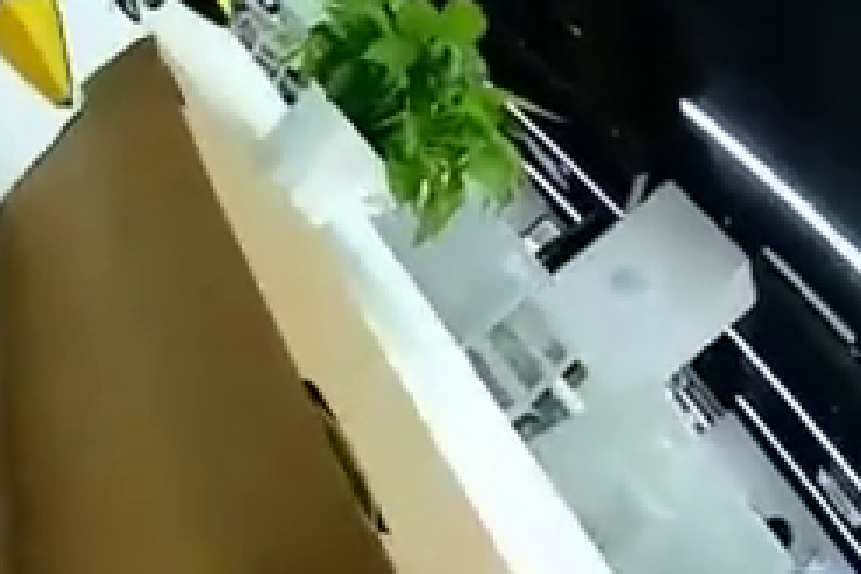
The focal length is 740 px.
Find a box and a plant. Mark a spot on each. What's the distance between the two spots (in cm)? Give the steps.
Box: at (211, 428), depth ≈ 16.0 cm
Plant: at (390, 54), depth ≈ 78.6 cm
Difference in the image plane ≈ 28.0 cm
Depth difference = 78.6 - 16.0 = 62.6 cm
Total distance = √(difference in the image plane² + depth difference²) = √(28.0² + 62.6²) = 68.6 cm
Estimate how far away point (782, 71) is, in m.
3.055
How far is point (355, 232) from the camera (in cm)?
121.9
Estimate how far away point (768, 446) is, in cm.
454.3
